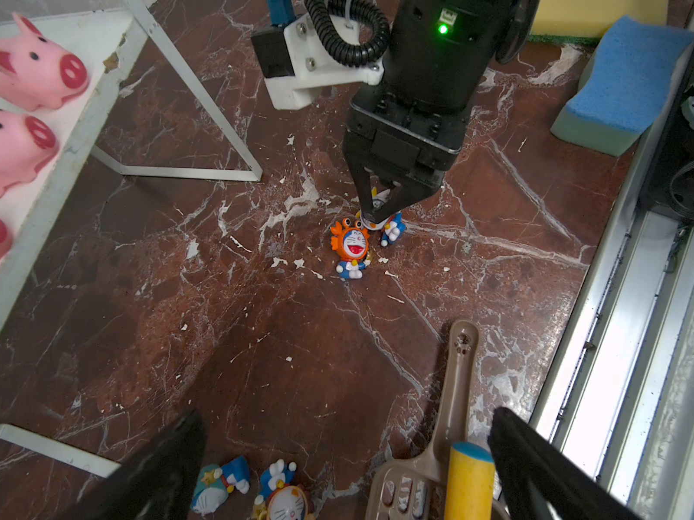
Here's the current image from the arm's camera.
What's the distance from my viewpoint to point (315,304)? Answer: about 26.9 cm
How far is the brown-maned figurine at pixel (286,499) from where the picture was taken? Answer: about 20.6 cm
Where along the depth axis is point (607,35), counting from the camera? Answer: about 26.1 cm
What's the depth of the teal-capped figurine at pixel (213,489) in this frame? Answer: about 21.6 cm
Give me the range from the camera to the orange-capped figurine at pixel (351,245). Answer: about 25.1 cm
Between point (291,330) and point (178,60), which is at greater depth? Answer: point (291,330)
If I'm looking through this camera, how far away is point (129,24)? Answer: about 17.3 cm
